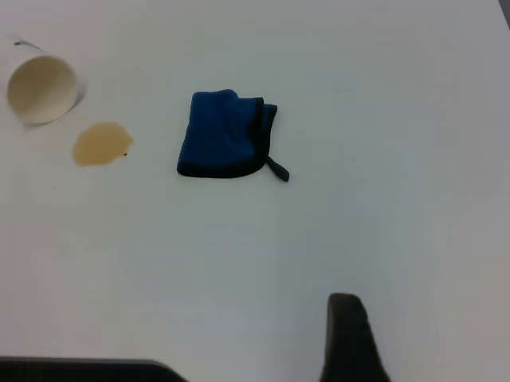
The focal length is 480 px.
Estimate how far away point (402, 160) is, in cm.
56.9
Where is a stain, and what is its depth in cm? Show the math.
Position in the image: (105, 141)
Edges: (73, 157), (127, 131)
Size in the image = sqrt((127 - 73)^2 + (157 - 131)^2) = 60 px
Actual size ≈ 7.1 cm
Distance = focal length * actual size / size in the image = 480 * 7.1 / 60 = 56.8 cm
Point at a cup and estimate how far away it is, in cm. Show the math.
Position in the image: (37, 81)
Edges: (39, 48), (39, 122)
Size in the image = 122 - 48 = 74 px
Actual size ≈ 9.3 cm
Distance = focal length * actual size / size in the image = 480 * 9.3 / 74 = 60.3 cm
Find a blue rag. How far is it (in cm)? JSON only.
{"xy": [225, 145], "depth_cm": 58.0}
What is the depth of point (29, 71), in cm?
59.6
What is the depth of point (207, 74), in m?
0.66
